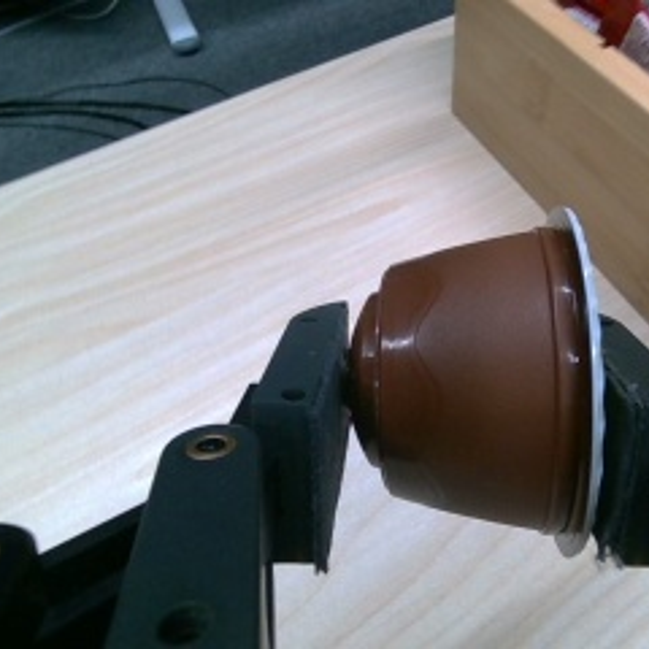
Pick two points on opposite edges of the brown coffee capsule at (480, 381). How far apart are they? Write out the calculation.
Physical size ≈ 3.6 cm
Edge pixels: (352, 381), (604, 381)
Size in the image = 604 − 352 = 252 px
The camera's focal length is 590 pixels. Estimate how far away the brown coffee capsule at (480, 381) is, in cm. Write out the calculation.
Distance = focal length × physical size ÷ size in the image = 590 × 3.6 ÷ 252 = 8.4 cm
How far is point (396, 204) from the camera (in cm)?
26.4
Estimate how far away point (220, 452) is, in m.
0.07
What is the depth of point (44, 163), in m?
1.25
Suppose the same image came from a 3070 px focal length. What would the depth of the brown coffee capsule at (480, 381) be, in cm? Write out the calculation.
Distance = focal length × physical size ÷ size in the image = 3070 × 3.6 ÷ 252 = 43.9 cm
